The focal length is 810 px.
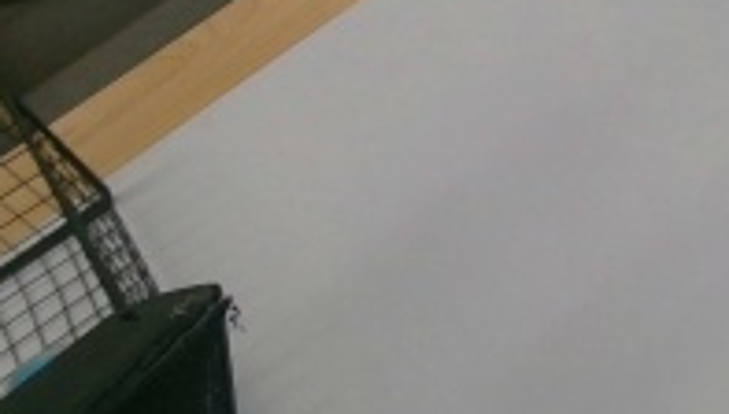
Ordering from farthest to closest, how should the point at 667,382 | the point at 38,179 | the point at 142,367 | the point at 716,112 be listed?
1. the point at 38,179
2. the point at 716,112
3. the point at 667,382
4. the point at 142,367

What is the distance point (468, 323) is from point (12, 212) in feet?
0.766

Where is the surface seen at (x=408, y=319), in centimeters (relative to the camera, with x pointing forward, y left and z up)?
(31.5, -1.8, -4.4)

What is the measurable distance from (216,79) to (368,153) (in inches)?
5.20

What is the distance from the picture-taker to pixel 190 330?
0.292ft

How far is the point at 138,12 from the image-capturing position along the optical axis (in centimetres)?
153.4

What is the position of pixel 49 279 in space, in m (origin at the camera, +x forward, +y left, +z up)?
(0.398, 0.141, -0.034)

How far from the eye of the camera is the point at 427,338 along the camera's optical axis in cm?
30.7

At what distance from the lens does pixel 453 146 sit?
0.360 m

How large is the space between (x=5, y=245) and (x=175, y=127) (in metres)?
0.100

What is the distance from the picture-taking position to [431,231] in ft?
1.105

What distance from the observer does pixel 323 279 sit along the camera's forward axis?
341mm

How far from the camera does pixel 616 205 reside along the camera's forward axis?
311mm

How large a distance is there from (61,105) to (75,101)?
0.086ft

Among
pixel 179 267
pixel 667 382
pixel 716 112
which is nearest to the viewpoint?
pixel 667 382

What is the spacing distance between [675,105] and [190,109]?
0.257 metres

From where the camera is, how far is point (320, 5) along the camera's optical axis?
0.476 metres

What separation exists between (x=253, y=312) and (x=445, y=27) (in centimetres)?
17.0

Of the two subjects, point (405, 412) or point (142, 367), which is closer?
point (142, 367)

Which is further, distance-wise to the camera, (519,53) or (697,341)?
(519,53)

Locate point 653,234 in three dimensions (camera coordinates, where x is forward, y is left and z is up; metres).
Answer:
(0.297, -0.111, -0.010)

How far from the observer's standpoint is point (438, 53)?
397mm
